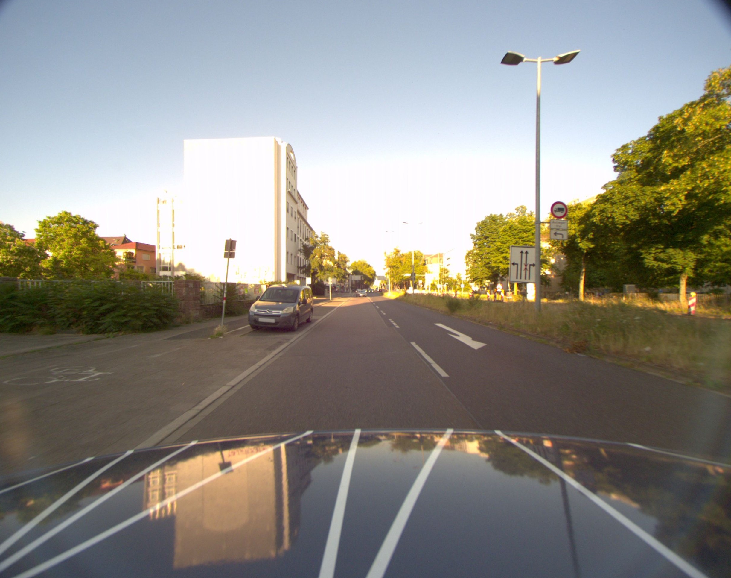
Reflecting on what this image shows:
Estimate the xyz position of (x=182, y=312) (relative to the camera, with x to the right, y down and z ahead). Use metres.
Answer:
(-7.52, 0.95, 10.92)

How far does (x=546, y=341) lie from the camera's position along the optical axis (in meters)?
7.52

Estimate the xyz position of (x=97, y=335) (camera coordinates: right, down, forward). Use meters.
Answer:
(-8.25, 1.43, 8.10)

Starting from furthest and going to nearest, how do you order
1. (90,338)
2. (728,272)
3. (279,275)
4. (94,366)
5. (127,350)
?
(279,275) > (728,272) > (90,338) > (127,350) > (94,366)

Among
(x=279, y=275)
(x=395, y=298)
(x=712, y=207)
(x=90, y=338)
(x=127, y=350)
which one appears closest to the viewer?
(x=127, y=350)

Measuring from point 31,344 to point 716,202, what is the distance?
31435 mm

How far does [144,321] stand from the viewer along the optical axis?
343 inches

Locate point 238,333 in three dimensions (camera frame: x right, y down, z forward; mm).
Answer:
(-4718, 1639, 9933)

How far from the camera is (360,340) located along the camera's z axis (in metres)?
8.92

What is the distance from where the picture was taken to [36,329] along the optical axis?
8.23 m

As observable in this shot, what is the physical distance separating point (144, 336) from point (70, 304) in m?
2.25

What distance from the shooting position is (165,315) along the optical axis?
918 cm

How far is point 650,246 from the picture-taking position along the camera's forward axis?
21477 mm

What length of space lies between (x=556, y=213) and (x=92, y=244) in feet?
191

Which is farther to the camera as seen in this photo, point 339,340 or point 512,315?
point 512,315

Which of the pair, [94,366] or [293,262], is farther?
[293,262]

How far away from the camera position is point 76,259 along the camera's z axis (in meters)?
39.7

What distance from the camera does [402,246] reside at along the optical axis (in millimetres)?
55348

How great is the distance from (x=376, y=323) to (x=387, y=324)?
2.22ft

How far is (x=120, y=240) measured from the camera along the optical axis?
7812 cm

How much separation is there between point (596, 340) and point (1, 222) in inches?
2962

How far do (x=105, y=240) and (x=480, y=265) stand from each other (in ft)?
218
